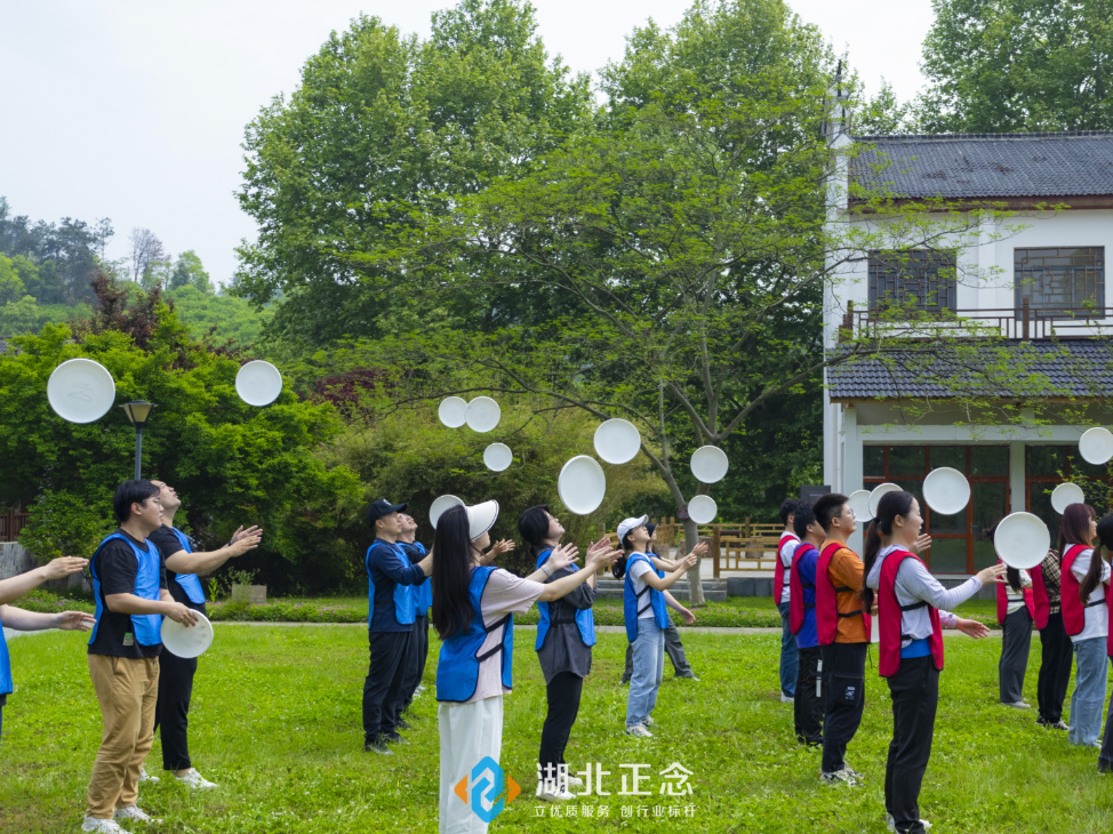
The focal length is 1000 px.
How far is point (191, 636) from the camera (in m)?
5.58
